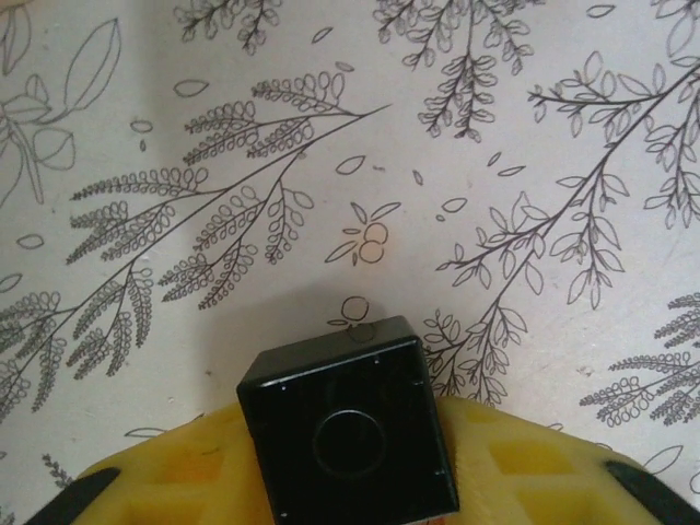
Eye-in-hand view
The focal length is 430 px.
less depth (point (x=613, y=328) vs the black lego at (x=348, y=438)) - The black lego at (x=348, y=438)
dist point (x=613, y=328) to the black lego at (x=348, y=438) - 6 centimetres
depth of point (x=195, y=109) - 9 centimetres
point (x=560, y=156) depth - 9 centimetres
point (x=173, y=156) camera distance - 9 centimetres
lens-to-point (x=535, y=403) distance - 10 centimetres
